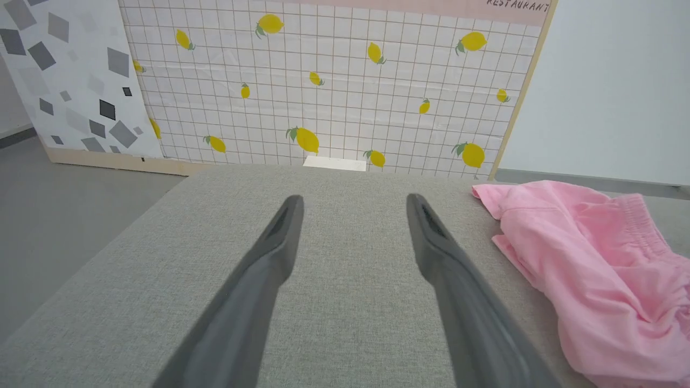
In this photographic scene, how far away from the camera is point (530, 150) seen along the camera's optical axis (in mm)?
970

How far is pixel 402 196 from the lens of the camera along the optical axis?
1.158ft

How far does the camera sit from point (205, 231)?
294 mm

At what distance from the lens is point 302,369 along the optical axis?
0.18 metres

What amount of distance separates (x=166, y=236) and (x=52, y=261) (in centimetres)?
65.3

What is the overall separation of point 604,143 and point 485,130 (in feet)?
1.79

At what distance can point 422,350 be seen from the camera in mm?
189

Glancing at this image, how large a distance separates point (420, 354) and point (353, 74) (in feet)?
2.32

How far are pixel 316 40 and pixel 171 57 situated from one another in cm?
43.1

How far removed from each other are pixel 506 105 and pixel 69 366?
942 millimetres

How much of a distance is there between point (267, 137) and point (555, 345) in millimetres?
832

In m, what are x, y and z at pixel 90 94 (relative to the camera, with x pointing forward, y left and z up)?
(0.835, 0.809, 0.290)

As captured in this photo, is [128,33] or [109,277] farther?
[128,33]

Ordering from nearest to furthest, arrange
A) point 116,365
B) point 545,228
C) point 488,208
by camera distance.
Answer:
point 116,365
point 545,228
point 488,208

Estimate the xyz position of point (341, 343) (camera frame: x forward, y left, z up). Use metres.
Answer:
(0.191, 0.000, -0.115)

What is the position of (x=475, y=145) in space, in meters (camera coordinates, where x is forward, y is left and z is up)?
(0.816, -0.413, 0.118)

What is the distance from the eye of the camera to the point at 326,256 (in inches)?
10.19

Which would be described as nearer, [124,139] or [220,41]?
[220,41]

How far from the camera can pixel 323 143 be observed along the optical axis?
863 millimetres

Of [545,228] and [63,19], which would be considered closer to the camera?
[545,228]

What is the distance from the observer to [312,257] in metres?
0.26

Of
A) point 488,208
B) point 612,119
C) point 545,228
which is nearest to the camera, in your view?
point 545,228

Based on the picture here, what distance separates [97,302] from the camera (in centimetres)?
22.3
